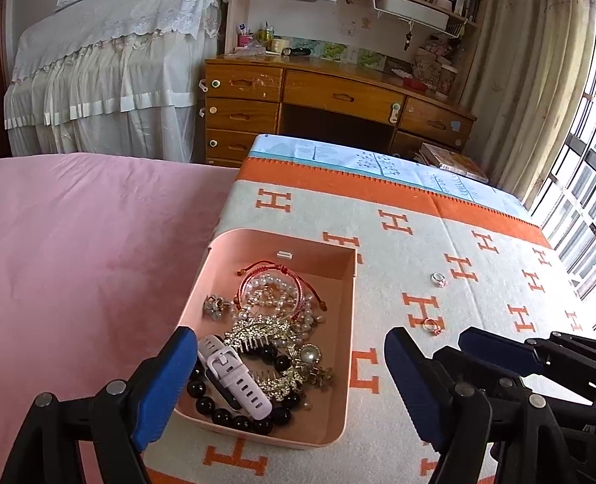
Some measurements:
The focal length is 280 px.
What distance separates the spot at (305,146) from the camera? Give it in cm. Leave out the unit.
52

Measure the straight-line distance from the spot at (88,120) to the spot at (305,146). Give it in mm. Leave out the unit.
1209

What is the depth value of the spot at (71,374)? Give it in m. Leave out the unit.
0.26

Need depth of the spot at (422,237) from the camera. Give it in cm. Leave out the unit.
37

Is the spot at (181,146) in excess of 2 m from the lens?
No

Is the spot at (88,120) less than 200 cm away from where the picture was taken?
Yes

